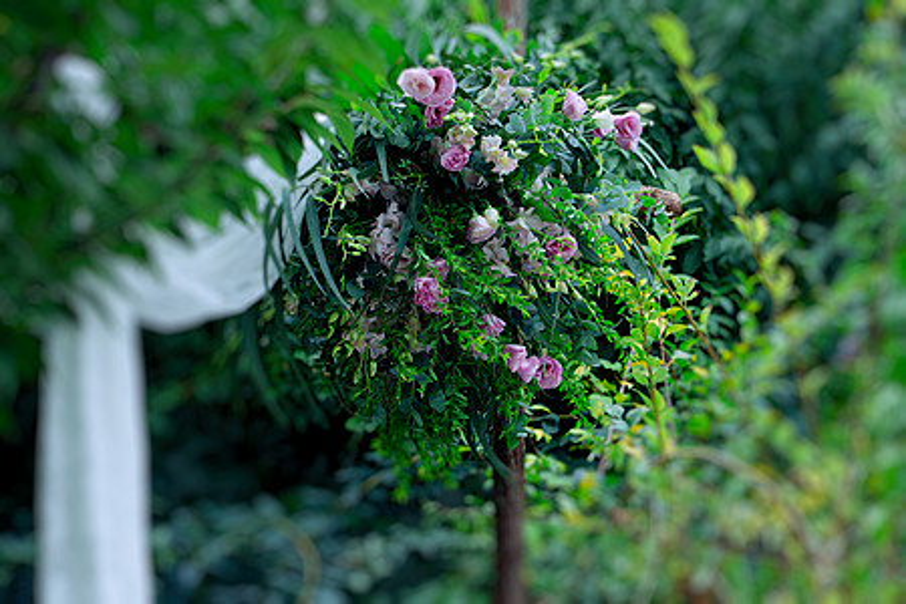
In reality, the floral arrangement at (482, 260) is 2.1 feet wide.
